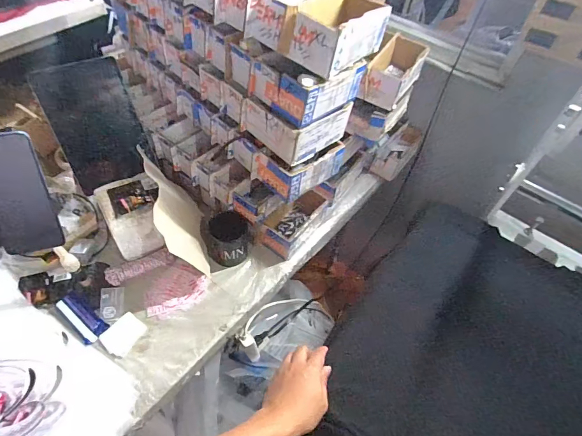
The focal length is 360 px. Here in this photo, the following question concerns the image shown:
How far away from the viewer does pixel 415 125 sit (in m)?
1.081

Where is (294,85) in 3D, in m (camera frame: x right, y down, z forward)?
(0.006, -0.214, 0.588)

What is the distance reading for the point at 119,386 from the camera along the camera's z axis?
2.147ft

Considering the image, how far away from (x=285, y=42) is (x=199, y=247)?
0.429 metres

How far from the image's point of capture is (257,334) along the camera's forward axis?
0.912 meters

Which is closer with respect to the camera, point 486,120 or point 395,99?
point 395,99

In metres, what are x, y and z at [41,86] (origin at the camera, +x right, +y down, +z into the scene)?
(-0.501, -0.264, 0.727)

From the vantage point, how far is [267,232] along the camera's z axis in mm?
849

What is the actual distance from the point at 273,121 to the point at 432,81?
57.7cm

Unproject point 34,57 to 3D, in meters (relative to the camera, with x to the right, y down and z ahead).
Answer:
(-0.860, -0.538, 1.210)

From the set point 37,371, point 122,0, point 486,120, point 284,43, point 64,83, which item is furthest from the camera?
point 486,120

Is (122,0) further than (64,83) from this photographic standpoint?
Yes

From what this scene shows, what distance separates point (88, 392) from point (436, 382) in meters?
0.602

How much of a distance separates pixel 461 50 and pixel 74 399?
1111 millimetres

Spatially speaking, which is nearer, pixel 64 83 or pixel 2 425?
pixel 2 425

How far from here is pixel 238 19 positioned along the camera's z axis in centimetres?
64.9

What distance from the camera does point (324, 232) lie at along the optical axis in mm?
927

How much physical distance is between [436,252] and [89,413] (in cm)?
72.3

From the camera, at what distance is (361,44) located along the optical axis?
0.609 metres

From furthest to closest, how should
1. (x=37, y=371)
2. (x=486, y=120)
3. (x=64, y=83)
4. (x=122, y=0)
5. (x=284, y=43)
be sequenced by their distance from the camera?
(x=486, y=120)
(x=122, y=0)
(x=64, y=83)
(x=37, y=371)
(x=284, y=43)

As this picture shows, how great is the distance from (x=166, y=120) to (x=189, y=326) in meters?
0.524

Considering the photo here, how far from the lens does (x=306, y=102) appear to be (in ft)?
1.961

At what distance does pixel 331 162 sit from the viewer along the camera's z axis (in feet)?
2.482
